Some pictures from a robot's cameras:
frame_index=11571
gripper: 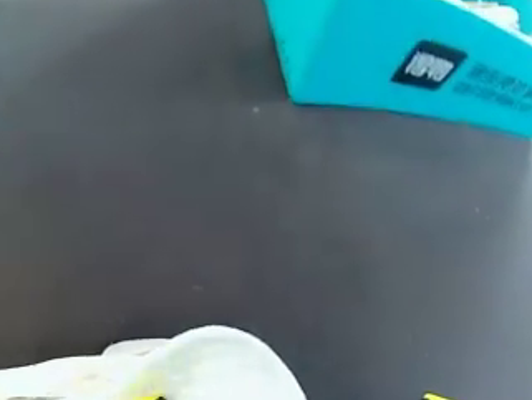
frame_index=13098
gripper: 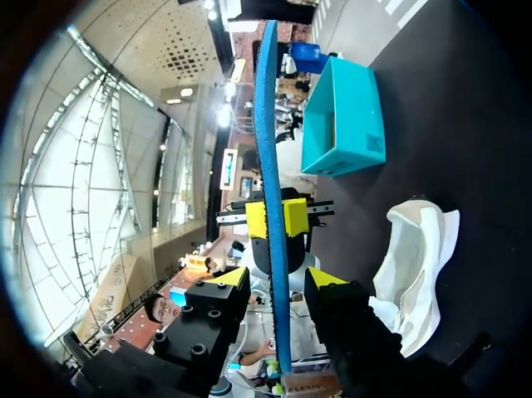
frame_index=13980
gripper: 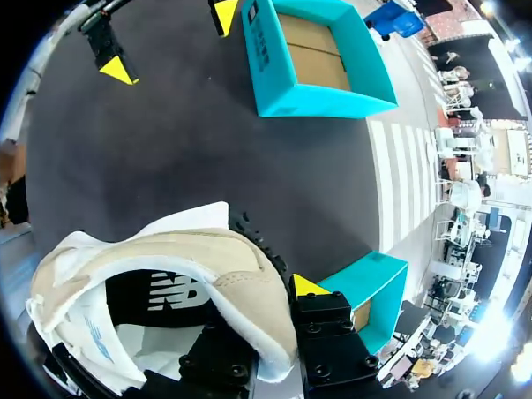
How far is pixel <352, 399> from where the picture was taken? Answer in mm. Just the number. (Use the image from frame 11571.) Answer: 208
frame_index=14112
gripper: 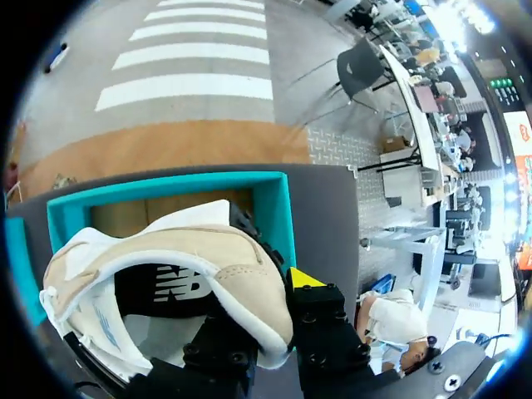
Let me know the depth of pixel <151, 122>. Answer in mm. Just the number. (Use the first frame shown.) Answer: 266
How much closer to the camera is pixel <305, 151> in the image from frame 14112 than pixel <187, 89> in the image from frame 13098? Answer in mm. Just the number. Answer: 3525
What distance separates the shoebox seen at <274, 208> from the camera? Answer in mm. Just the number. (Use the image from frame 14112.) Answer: 255
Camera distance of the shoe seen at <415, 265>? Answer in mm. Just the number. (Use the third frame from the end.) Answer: 173
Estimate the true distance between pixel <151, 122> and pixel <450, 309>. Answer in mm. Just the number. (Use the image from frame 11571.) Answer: 287
